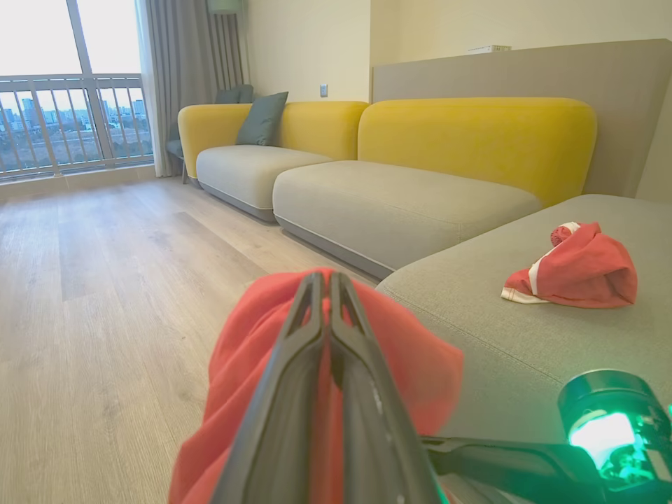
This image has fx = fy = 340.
[request] What is the distance between the camera and the seat located at (590, 351) in centimetres?
[reply] 46 cm.
[request] What is the distance between the camera and the point at (419, 121) in centimetres?
[reply] 172 cm.
[request] What is the distance between the camera and the point at (199, 247) in centimetres?
[reply] 176 cm.
[request] What is the distance between the camera and the point at (102, 20) in centimetres?
[reply] 295 cm.
[request] What is the distance between the camera and the point at (24, 278) in centimetres?
[reply] 146 cm.
[request] What is the distance between the camera and the point at (144, 283) in centimetres?
[reply] 141 cm.
[request] What depth does the camera see the point at (591, 59) at in centimetres?
[reply] 130 cm.
